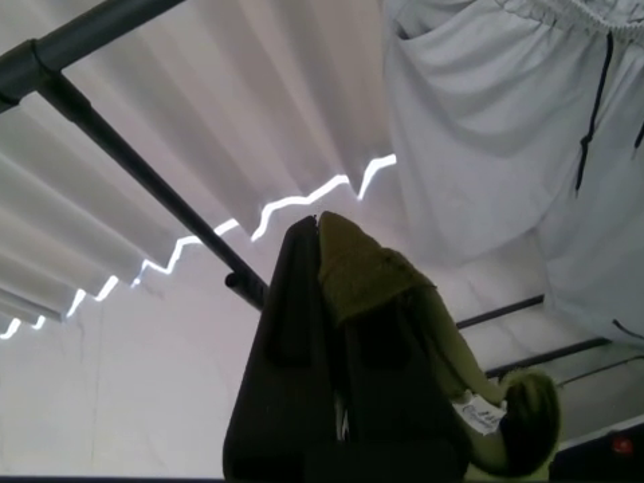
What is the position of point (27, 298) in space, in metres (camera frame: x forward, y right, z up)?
(1.560, -1.134, -0.220)

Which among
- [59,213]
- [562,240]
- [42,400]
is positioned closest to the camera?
[562,240]

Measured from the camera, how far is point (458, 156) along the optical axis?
634 millimetres

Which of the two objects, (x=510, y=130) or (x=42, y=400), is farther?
(x=42, y=400)

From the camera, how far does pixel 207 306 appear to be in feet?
4.88

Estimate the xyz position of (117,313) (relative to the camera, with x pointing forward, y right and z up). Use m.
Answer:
(1.588, -0.783, -0.276)

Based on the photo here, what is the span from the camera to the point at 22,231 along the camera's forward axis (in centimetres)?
131.1

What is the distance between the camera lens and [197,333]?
4.755 ft

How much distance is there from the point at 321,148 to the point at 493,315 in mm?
711

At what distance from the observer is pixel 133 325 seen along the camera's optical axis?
1541 millimetres

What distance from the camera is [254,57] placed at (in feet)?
3.55

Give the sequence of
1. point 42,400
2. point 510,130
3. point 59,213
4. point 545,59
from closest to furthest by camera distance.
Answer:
point 545,59 → point 510,130 → point 59,213 → point 42,400

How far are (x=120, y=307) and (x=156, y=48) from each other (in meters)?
1.01

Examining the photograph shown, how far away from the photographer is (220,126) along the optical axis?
4.054 feet

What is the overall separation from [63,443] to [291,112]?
53.11 inches

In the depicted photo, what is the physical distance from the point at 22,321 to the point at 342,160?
4.792 ft

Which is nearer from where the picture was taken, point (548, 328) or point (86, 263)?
point (548, 328)

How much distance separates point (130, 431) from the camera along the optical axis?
4.450 ft

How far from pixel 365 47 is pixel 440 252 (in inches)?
24.17

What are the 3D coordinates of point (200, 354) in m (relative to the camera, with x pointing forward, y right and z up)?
(1.409, -0.405, -0.379)

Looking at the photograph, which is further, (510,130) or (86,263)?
(86,263)

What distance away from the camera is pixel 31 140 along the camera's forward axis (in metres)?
1.08

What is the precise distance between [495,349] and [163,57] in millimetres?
1112
